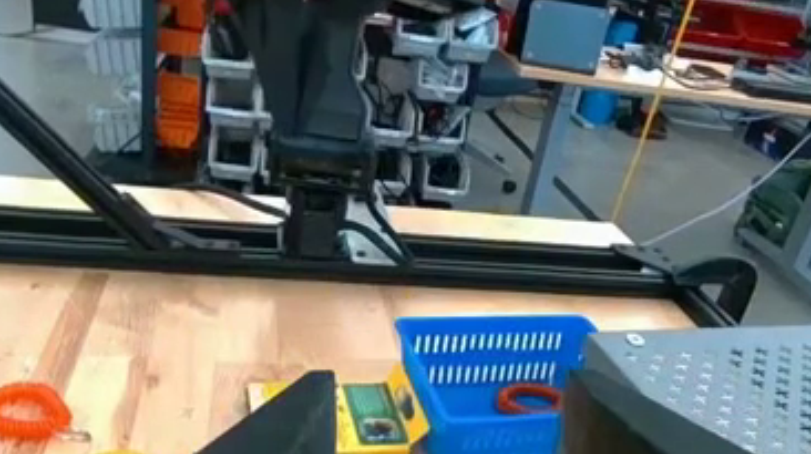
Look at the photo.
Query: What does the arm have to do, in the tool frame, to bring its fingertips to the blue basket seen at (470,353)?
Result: 5.6 cm right, 18.0 cm down, 37.2 cm forward
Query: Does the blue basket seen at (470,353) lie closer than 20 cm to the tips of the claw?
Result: no
